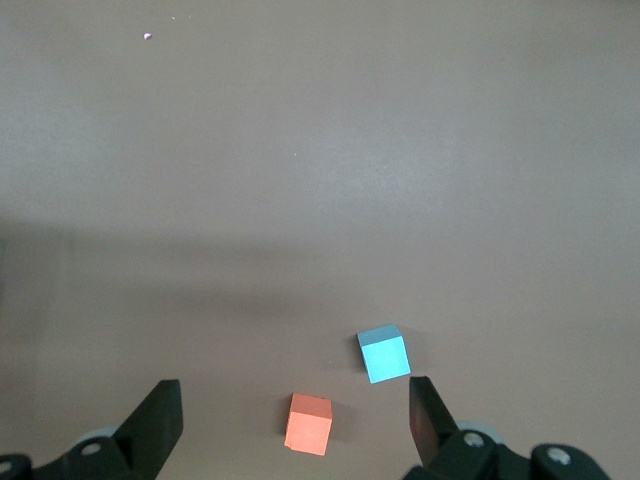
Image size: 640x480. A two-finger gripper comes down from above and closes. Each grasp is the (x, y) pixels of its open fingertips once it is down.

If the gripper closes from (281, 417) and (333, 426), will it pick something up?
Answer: Yes

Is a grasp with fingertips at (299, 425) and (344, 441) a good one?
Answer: No

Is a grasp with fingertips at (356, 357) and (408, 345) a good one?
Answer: Yes

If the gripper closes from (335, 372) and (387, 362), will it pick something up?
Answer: No

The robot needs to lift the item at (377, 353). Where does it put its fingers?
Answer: [[356, 359], [408, 345]]

